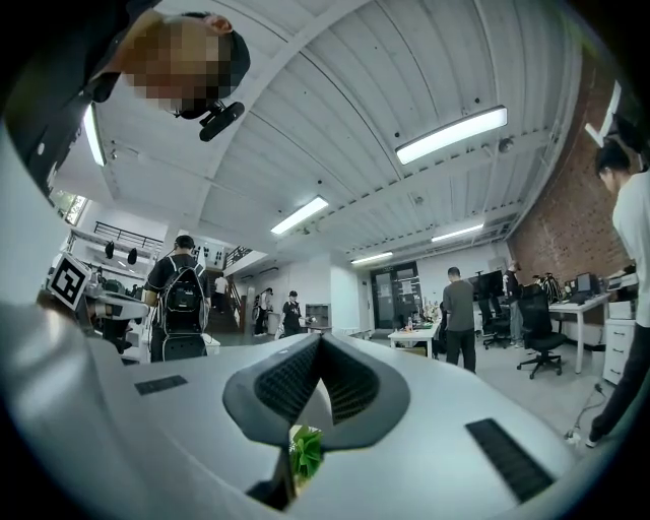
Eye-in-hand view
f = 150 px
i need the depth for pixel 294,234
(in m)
3.69
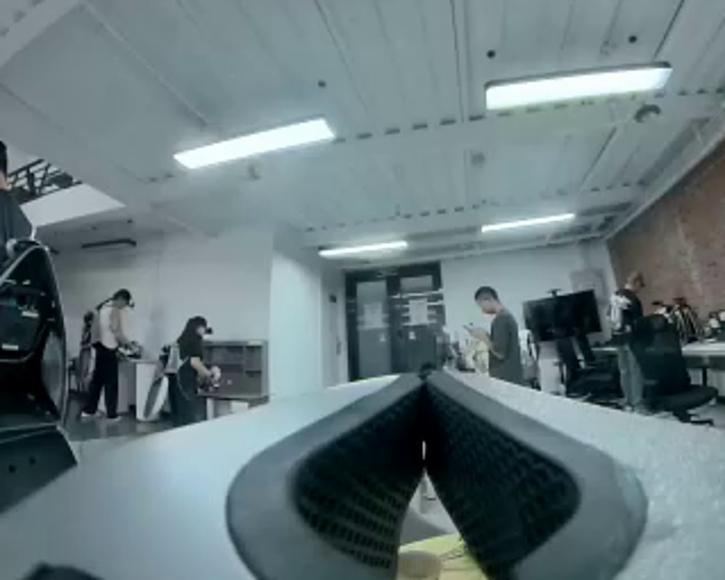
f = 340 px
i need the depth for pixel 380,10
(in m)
1.52
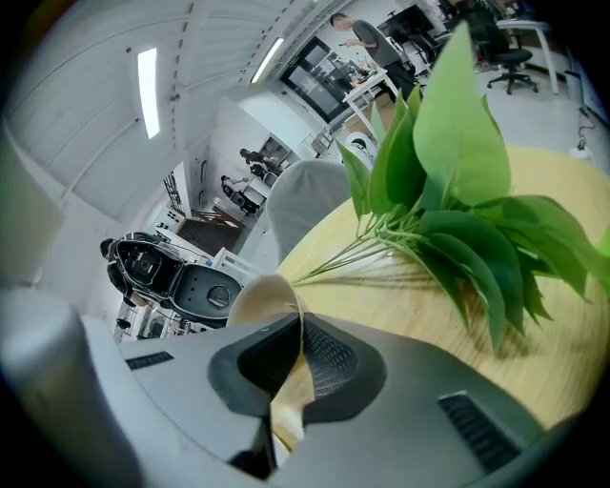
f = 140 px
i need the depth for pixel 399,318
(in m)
0.10
